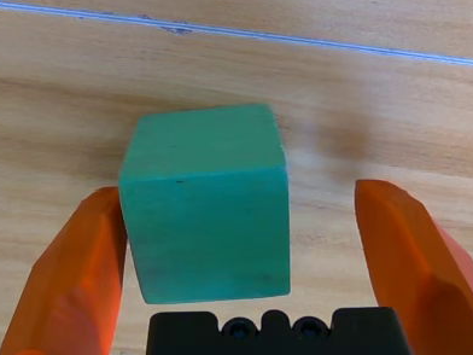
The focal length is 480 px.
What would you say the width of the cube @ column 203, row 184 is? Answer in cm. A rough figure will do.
About 4 cm.

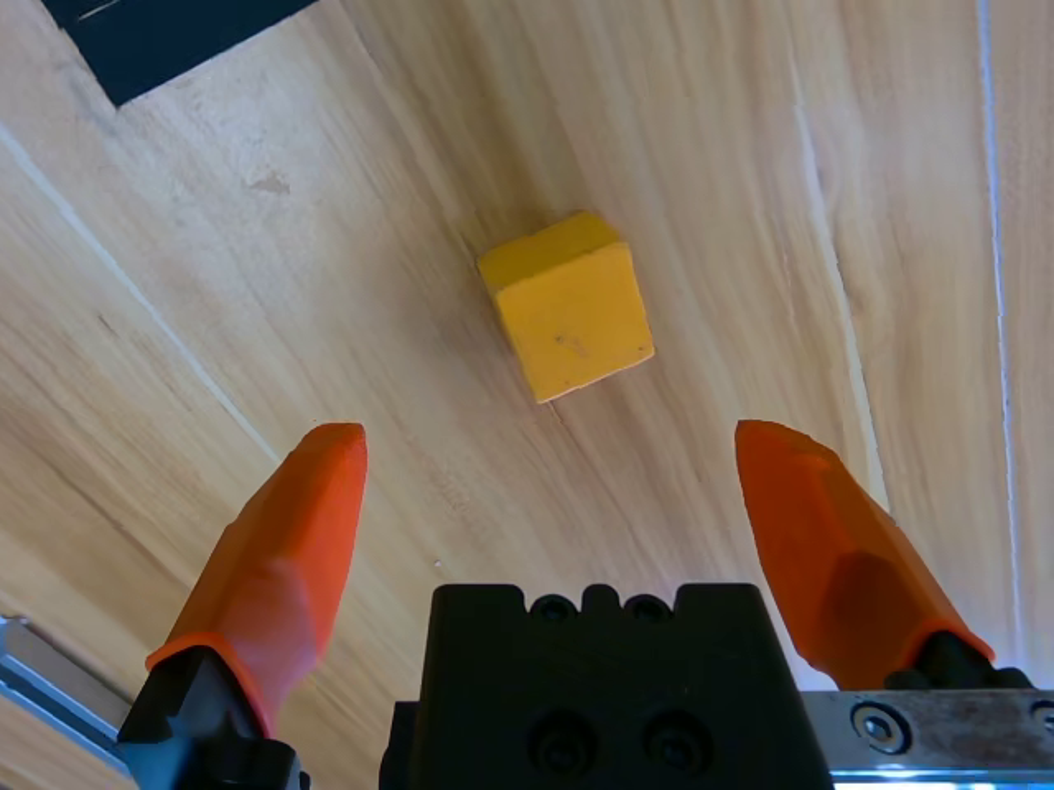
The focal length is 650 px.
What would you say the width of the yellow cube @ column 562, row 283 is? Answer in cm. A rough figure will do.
About 4 cm.

